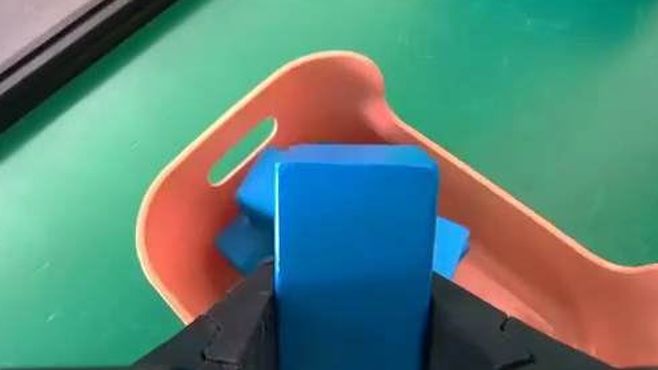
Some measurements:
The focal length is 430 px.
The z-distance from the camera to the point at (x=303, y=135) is 6.7 inches.
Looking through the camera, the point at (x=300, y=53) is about 9.1 inches away.
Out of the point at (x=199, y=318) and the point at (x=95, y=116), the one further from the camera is the point at (x=95, y=116).
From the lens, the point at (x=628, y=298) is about 5.4 inches away.
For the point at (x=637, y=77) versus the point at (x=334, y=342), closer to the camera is the point at (x=334, y=342).
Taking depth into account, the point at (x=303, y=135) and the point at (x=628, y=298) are 4.8 inches apart.
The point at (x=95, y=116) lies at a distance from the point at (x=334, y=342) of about 7.7 inches.
